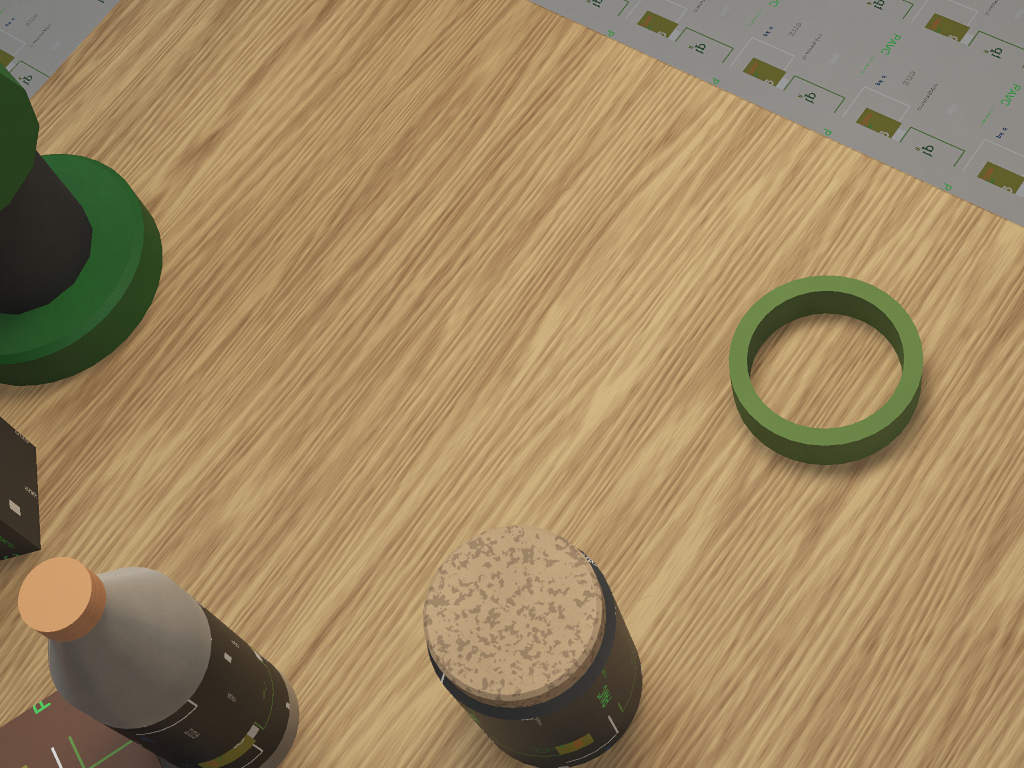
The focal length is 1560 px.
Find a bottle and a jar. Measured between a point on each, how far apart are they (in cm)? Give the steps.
Bottle: at (159, 666), depth ≈ 62.9 cm
Jar: at (533, 646), depth ≈ 63.4 cm
Gap across the image ≈ 15.1 cm
Depth gap = 63.4 − 62.9 = 0.5 cm
Distance = √(gap across the image² + depth gap²) = √(15.1² + 0.5²) = 15.1 cm
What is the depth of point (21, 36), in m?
2.101
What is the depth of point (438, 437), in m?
0.817
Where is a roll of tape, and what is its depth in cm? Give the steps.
Position in the image: (826, 301)
Opposite edges: (729, 370), (921, 370)
Span in pixels = 921 − 729 = 192 px
Real span ≈ 9.2 cm
Distance from the camera = focal length × real span / span in pixels = 1560 × 9.2 / 192 = 74.7 cm
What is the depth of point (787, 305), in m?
0.790
